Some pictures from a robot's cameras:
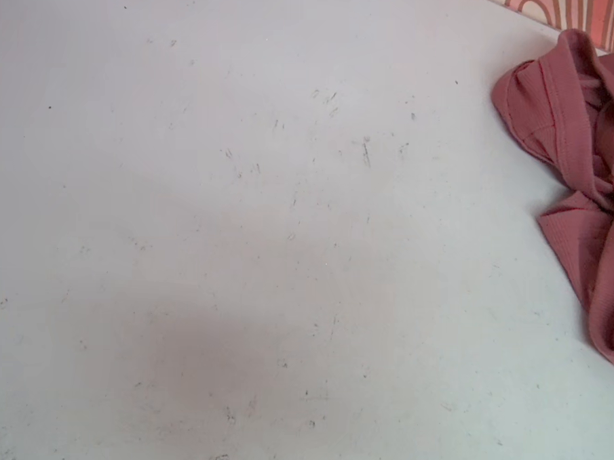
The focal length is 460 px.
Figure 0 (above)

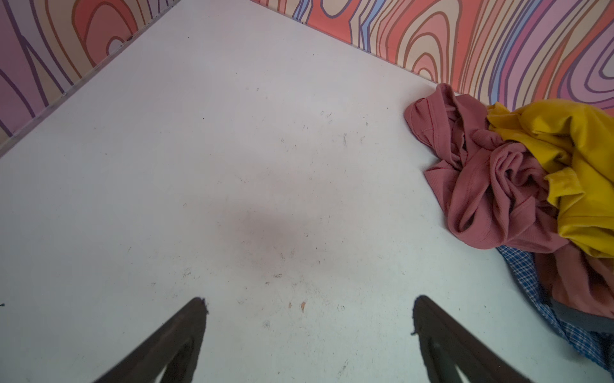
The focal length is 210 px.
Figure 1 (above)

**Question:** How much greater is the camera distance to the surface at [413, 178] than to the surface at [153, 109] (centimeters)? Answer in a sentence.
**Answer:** The range offset of the surface at [413, 178] beyond the surface at [153, 109] is 4.6cm.

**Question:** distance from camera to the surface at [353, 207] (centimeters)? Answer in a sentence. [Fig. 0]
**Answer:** Measured from the camera, the surface at [353, 207] is 26.9cm away.

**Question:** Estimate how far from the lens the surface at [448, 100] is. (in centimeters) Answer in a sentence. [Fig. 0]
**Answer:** The camera is separated from the surface at [448, 100] by 33.3cm.

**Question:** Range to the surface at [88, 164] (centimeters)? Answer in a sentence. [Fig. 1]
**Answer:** The distance from the camera to the surface at [88, 164] is 21.0cm.

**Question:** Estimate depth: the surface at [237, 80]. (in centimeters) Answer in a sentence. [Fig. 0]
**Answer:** The surface at [237, 80] sits 29.3cm from the camera.

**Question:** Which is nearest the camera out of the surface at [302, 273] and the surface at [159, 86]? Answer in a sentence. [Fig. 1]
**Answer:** Of the surface at [302, 273] and the surface at [159, 86], the camera is closer to the surface at [302, 273].

